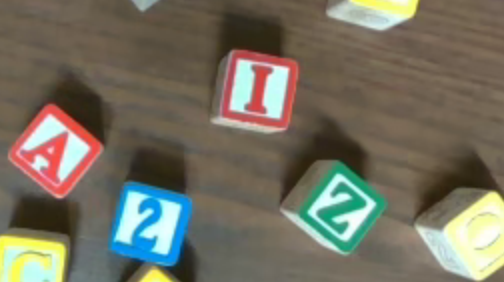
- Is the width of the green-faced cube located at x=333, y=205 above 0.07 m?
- no
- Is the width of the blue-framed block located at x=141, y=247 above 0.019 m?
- yes
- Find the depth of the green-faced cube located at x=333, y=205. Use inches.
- 10.9 in
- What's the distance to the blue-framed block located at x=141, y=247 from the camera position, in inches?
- 10.8 in
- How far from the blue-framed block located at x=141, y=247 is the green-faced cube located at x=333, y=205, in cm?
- 8.4 cm
